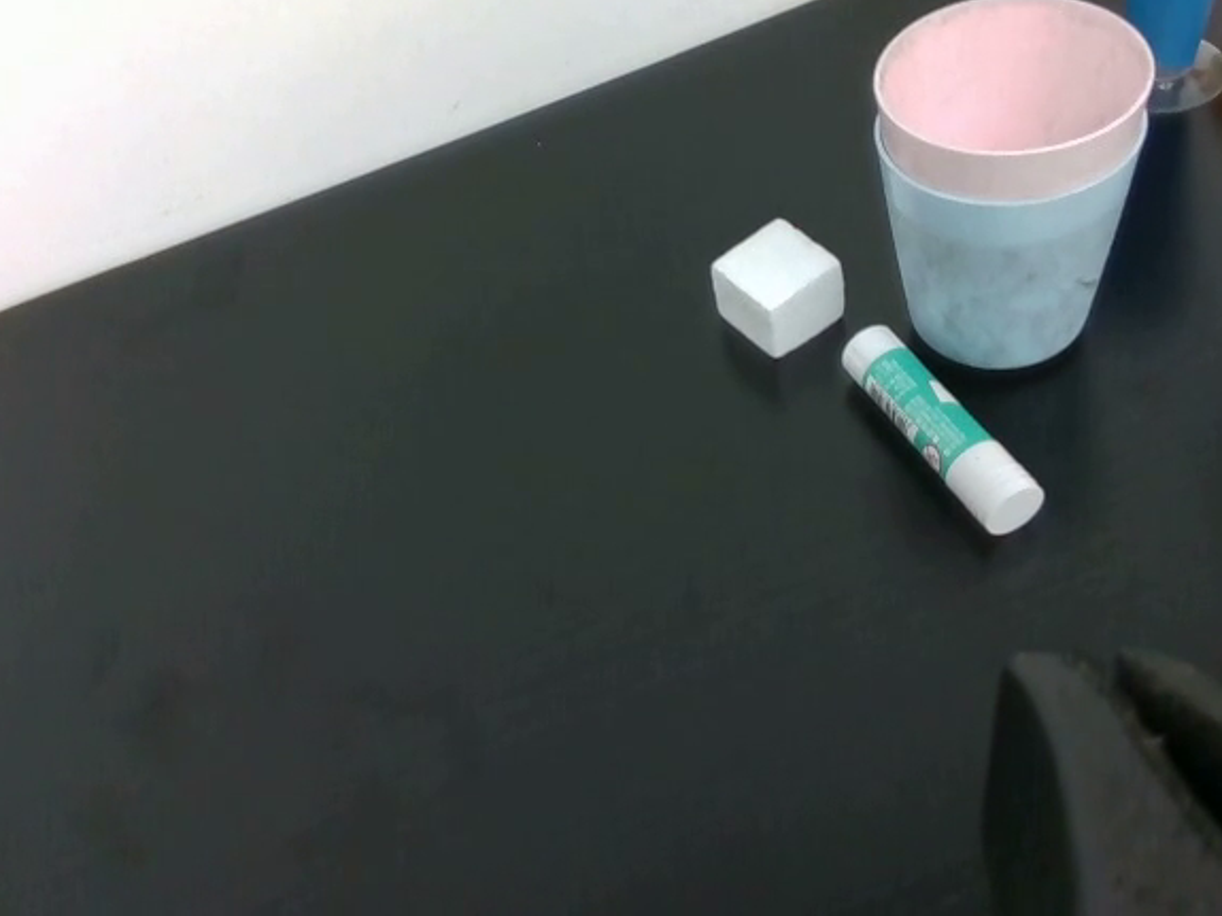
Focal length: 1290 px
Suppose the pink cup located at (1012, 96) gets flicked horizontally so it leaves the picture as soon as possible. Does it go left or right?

Right.

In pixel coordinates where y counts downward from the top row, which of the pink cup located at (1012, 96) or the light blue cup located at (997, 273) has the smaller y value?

The pink cup.

